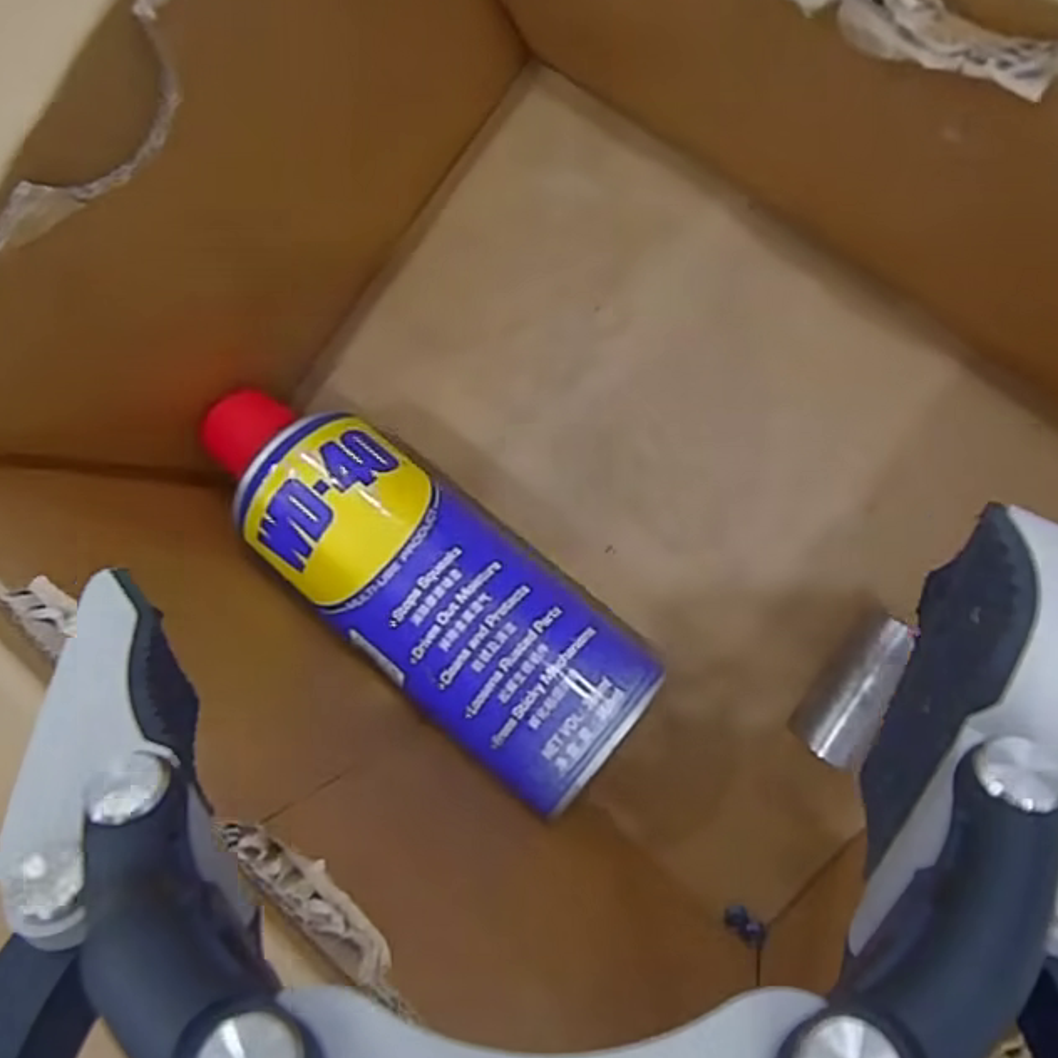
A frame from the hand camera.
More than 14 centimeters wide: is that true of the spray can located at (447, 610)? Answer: Nope.
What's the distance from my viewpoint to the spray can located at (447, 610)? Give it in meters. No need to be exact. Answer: 0.26
